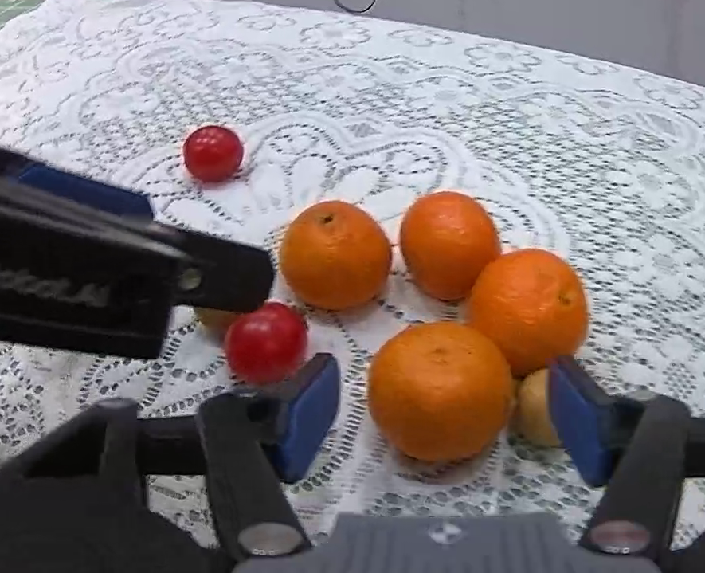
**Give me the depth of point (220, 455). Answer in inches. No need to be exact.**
3in

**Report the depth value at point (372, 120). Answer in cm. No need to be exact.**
36cm

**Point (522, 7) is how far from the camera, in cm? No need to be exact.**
136cm

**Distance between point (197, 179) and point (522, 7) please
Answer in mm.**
1333mm

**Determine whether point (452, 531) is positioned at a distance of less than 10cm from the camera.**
yes

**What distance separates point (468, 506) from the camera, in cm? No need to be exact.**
18cm

